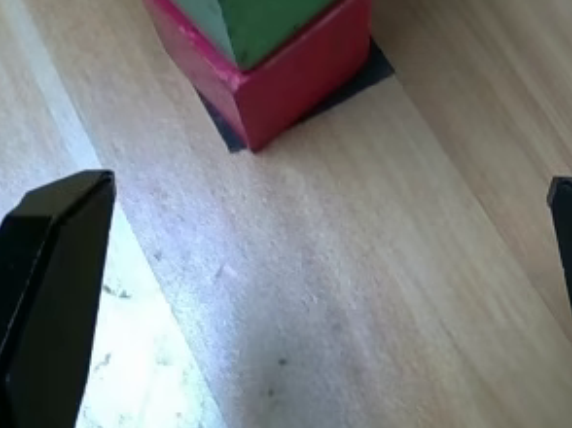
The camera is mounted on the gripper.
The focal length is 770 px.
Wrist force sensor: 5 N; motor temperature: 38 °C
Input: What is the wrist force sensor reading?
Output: 5 N
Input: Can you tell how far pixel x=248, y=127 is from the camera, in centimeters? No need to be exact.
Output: 18 centimeters
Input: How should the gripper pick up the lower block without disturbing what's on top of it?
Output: Grip it firmly by two opposite sides and lift slowly and level so the piece on top doesn't slide off.
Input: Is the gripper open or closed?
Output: Wide open
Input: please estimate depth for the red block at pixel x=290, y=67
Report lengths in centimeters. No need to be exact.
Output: 17 centimeters
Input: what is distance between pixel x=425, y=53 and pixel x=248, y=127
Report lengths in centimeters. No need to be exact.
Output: 5 centimeters
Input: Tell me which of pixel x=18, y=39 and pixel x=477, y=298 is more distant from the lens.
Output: pixel x=18, y=39
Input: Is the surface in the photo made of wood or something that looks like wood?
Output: Yes, the surface has a wood-like grain.
